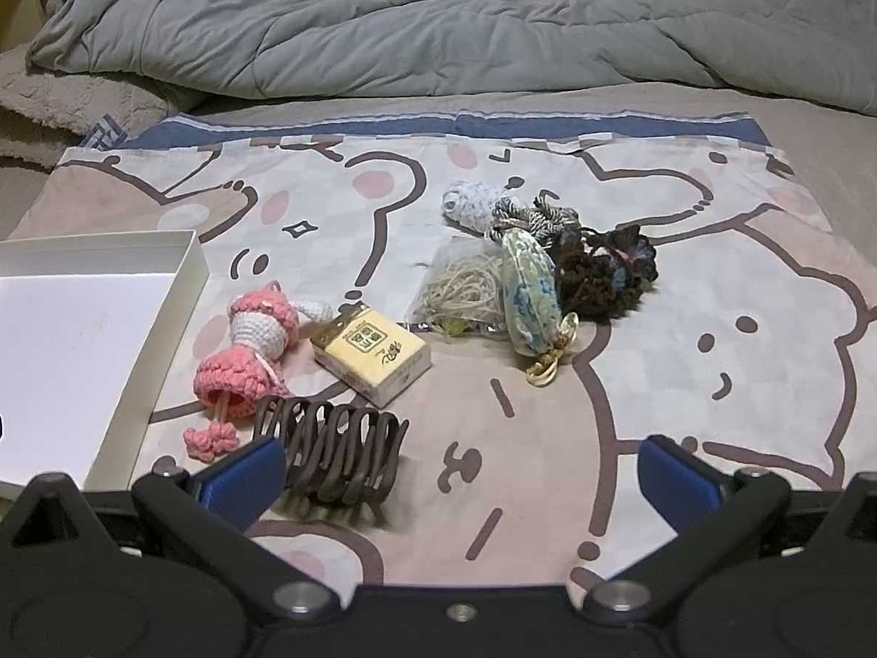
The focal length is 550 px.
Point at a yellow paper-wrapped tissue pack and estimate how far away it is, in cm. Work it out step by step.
Location: (374, 357)
Edge pixels: (347, 384), (394, 322)
Size in the image = √((394 - 347)² + (384 - 322)²) = 78 px
True size ≈ 5.6 cm
Depth = focal length · true size / size in the image = 550 · 5.6 / 78 = 39.5 cm
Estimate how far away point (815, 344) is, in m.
0.39
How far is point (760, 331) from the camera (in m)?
0.40
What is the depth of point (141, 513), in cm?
7.4
